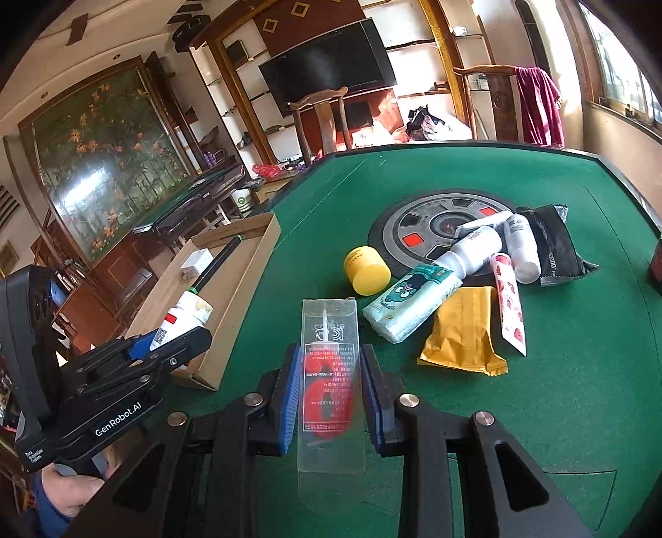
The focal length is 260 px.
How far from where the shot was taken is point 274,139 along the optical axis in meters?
2.533

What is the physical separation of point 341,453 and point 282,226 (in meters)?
0.409

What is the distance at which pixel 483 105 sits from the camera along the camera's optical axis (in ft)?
4.301

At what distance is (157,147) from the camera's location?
2.267 m

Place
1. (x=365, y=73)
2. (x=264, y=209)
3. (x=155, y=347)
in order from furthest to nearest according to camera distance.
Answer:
(x=365, y=73) > (x=264, y=209) > (x=155, y=347)

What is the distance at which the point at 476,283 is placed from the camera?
0.212m

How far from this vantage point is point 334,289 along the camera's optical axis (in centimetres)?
27.7

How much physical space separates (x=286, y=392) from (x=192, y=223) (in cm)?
177.6

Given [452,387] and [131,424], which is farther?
[452,387]

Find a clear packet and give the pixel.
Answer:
[329, 373]

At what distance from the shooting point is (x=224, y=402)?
0.699 feet

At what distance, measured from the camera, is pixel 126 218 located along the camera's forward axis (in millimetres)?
2139

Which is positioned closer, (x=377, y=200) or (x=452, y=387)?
(x=452, y=387)

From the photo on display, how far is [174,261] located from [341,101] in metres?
1.141

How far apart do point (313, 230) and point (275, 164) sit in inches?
108.01

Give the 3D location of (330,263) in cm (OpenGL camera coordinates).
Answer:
(0.4, 2.9, -31.5)

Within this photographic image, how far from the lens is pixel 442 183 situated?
14.90 inches

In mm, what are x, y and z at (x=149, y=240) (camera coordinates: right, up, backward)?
(-1239, 323, -1446)
